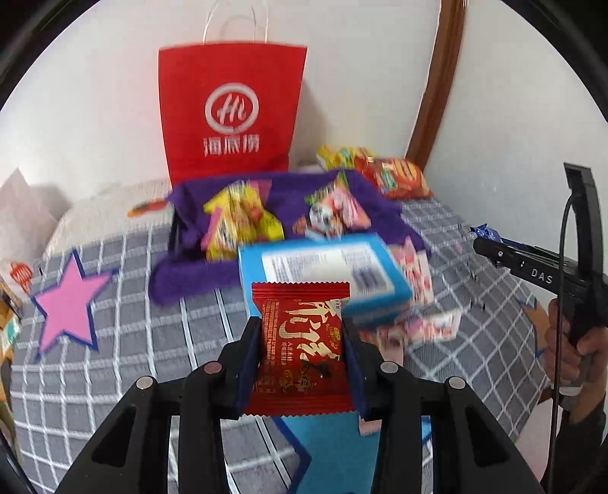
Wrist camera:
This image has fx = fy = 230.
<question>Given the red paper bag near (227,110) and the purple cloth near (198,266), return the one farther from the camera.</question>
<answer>The red paper bag</answer>
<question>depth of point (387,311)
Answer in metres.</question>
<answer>0.210 metres</answer>
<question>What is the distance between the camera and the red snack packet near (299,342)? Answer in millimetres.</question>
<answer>98 millimetres</answer>
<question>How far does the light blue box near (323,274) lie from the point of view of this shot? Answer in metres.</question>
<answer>0.203 metres</answer>
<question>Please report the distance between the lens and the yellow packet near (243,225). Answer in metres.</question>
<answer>0.221 metres</answer>
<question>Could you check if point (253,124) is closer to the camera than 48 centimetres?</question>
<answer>Yep</answer>
